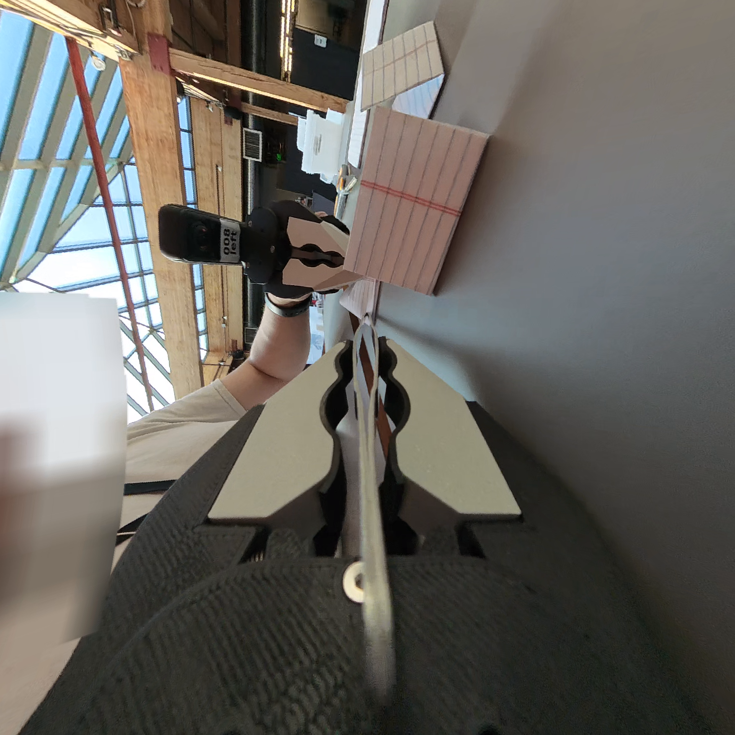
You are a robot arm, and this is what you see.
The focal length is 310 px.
### Say which is nearer to the lens: the spot at pixel 560,691 or the spot at pixel 586,263. Return JSON.
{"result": "spot at pixel 560,691"}

### Say which is nearer to the lens: the spot at pixel 628,516 or the spot at pixel 5,119. Return JSON.
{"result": "spot at pixel 628,516"}

### Say which is nearer to the lens: the spot at pixel 469,497 or the spot at pixel 417,722. Return JSON.
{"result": "spot at pixel 417,722"}

